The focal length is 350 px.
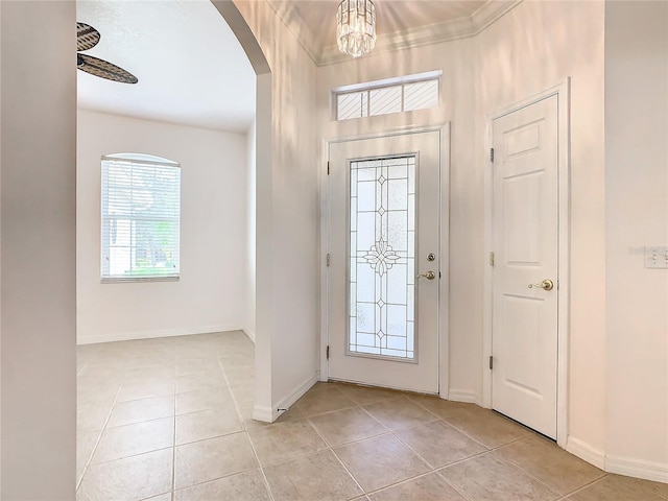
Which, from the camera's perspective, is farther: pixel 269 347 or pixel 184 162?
pixel 184 162

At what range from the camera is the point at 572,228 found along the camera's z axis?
1.97 m

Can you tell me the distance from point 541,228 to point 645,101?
783 mm

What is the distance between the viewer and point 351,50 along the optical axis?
1.80m

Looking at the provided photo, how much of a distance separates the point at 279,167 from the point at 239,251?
9.36 ft

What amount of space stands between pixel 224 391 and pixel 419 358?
62.3 inches

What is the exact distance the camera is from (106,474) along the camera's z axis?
177 centimetres

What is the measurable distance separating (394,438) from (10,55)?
233 cm

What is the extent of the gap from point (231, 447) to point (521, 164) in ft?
8.16

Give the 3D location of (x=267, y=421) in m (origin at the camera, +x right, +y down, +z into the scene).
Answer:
(-0.44, 1.13, 2.30)

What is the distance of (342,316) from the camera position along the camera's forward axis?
294 cm

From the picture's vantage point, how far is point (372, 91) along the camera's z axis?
2898 mm

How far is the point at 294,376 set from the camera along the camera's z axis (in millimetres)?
2654

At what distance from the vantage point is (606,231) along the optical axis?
5.94 ft

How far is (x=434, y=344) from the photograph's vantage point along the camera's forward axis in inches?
106

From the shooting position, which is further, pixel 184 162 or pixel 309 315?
pixel 184 162

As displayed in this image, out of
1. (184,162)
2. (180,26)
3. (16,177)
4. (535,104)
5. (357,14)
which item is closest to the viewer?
(16,177)

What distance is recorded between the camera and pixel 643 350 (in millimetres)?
1777

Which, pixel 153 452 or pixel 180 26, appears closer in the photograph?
pixel 153 452

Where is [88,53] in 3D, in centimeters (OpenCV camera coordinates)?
(-210, -168, 297)

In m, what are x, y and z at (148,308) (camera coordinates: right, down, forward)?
(-2.40, 0.75, 4.52)

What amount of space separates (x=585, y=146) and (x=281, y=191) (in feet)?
5.99

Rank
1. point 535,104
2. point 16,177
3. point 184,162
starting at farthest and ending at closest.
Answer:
1. point 184,162
2. point 535,104
3. point 16,177
